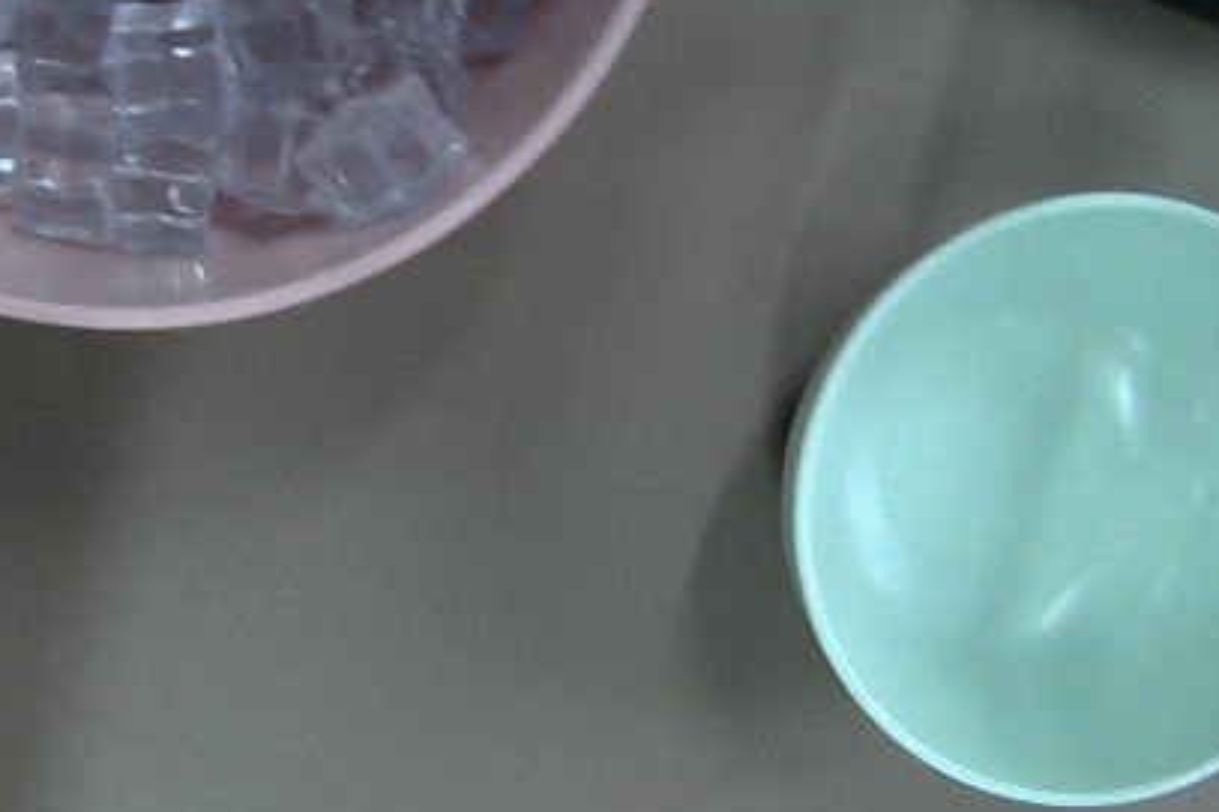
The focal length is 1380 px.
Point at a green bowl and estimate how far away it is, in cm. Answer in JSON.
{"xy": [1082, 462], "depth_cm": 35.2}
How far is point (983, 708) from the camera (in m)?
0.334
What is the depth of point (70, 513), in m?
0.340
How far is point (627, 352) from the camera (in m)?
0.348
